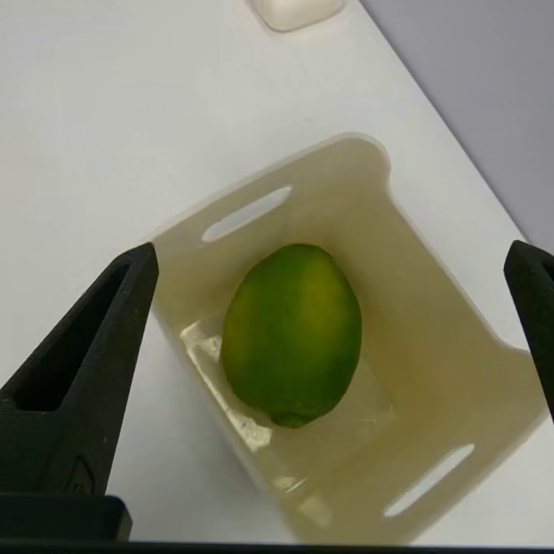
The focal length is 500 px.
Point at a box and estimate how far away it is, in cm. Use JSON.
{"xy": [365, 474], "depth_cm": 27.9}
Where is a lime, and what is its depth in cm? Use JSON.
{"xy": [291, 343], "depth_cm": 23.0}
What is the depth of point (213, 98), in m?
0.331
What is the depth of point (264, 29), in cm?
35.4
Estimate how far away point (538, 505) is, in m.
0.292
